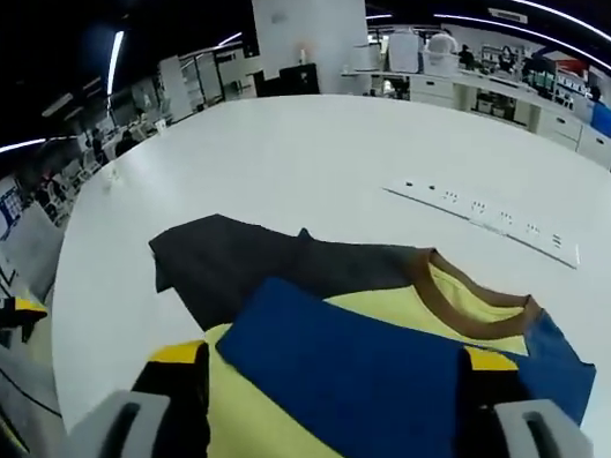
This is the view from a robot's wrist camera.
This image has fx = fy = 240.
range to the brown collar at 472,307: 16.3 centimeters
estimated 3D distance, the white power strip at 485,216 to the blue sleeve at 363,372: 24.5 centimeters
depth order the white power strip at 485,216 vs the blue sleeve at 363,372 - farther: the white power strip
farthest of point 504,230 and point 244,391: point 504,230
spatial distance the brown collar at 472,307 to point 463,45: 576.0 centimeters
